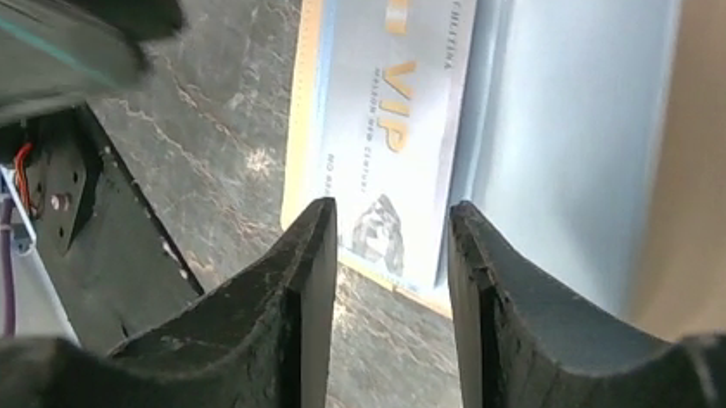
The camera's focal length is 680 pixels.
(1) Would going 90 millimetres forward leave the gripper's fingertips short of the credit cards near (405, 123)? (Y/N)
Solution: N
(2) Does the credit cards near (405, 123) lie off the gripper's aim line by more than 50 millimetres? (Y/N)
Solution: N
